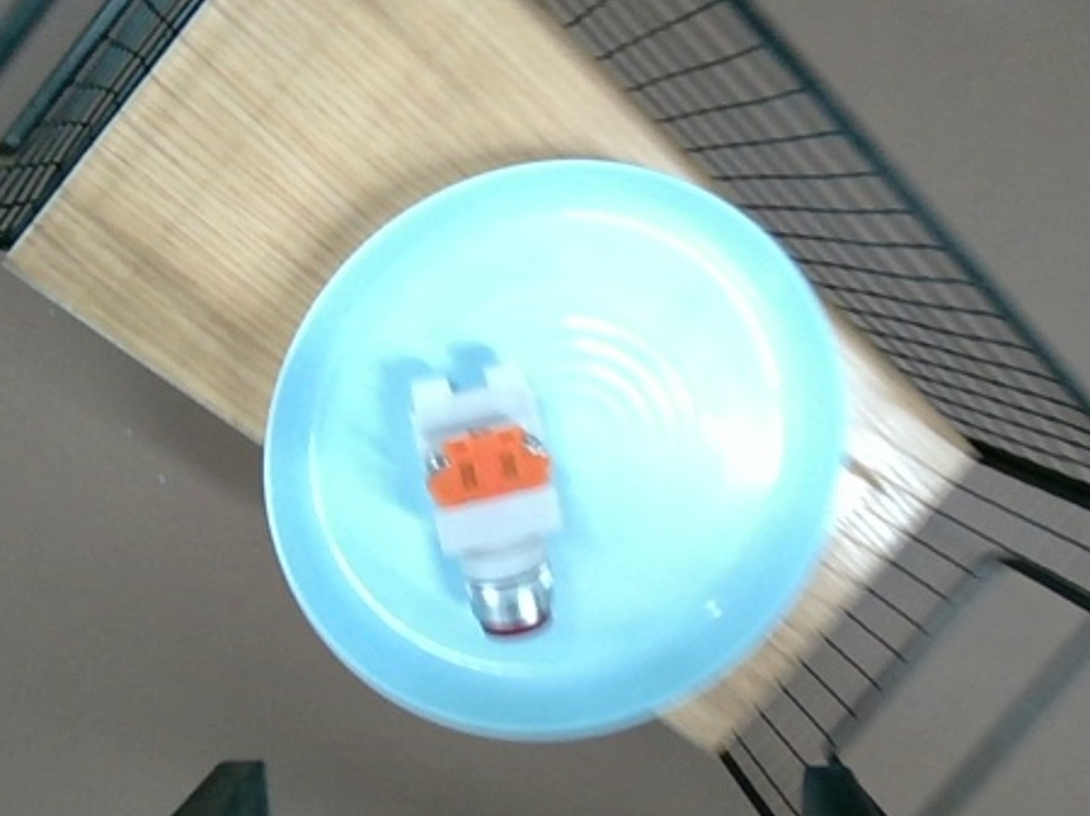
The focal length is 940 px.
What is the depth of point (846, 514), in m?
0.346
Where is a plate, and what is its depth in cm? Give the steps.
Pixel: (669, 340)
Edge pixels: (265, 449), (841, 449)
Apparent span = 841 - 265 = 576 px
Actual span ~ 18.3 cm
Depth = focal length * actual span / apparent span = 940 * 18.3 / 576 = 29.9 cm
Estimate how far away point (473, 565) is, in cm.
29.9
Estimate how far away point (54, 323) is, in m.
0.401
